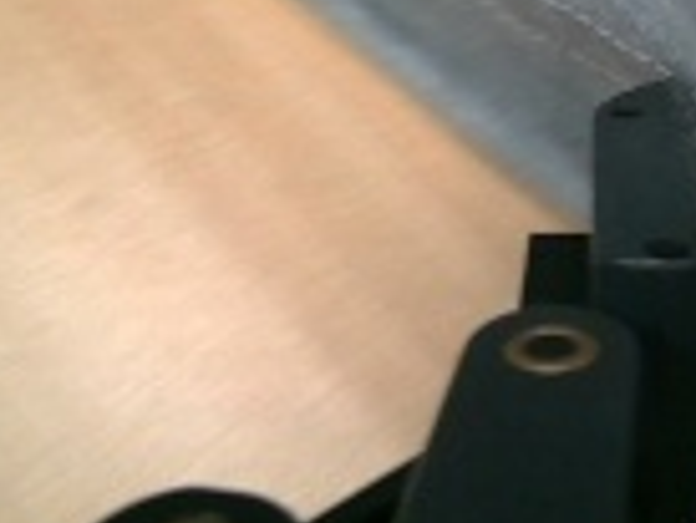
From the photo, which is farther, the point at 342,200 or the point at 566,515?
the point at 342,200

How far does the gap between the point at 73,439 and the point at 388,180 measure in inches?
1.86

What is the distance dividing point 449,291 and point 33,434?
53 mm

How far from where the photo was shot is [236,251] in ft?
0.446

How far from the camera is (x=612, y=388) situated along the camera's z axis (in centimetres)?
6.9

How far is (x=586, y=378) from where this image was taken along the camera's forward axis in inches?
2.76

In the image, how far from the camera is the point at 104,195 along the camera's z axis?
0.142m

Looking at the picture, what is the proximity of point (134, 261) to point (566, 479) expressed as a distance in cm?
8.6

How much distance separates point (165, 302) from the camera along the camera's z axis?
0.137 metres

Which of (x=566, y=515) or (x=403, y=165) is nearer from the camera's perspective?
(x=566, y=515)

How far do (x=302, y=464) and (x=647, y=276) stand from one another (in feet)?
0.197

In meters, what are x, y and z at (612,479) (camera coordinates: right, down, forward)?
(0.015, 0.012, 0.062)

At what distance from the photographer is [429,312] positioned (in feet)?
0.378

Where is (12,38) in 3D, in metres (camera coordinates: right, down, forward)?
(-0.041, -0.029, 0.150)

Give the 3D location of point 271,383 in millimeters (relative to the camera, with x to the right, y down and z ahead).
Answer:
(-8, 13, 131)

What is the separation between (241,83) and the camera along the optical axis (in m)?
0.134

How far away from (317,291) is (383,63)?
0.028m

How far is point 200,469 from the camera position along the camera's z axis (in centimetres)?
13.1

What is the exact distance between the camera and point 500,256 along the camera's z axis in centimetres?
11.2

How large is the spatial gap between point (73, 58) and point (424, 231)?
0.187 ft
